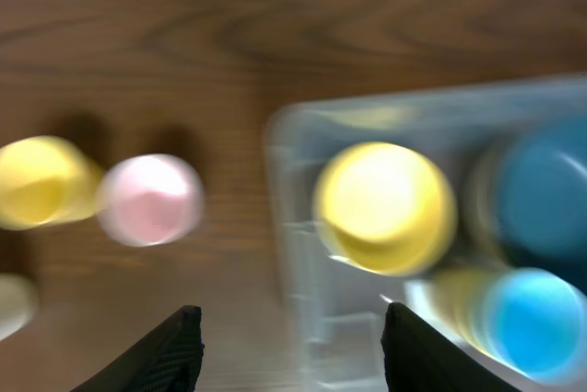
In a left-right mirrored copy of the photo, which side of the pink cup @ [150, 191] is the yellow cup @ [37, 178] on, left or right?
right

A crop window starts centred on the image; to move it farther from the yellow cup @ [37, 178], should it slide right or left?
right

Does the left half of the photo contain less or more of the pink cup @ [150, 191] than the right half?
more

